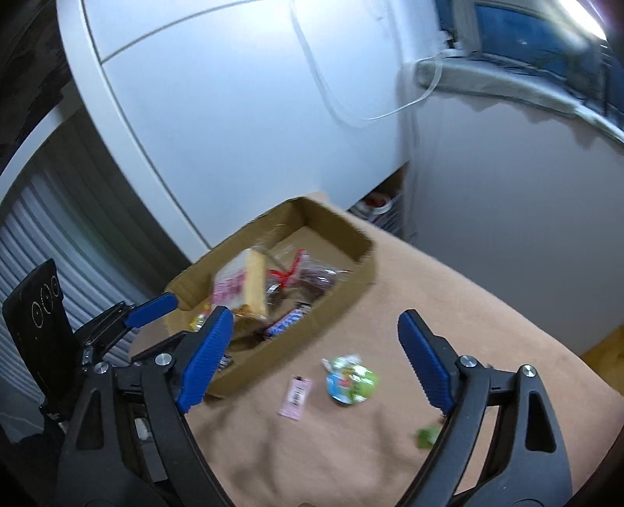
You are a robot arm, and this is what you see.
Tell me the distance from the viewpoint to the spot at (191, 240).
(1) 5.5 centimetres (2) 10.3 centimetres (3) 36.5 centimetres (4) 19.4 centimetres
(3)
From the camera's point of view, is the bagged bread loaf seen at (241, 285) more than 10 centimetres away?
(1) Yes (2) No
(1)
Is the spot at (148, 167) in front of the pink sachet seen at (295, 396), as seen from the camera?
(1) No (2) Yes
(1)
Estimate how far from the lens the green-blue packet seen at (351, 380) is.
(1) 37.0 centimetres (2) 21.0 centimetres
(2)
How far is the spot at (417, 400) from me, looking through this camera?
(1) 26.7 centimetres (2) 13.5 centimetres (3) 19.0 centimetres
(3)
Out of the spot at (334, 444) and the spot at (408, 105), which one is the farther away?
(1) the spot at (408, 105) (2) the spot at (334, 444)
(1)
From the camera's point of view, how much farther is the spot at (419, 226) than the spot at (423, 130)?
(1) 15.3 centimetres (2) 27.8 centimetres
(2)
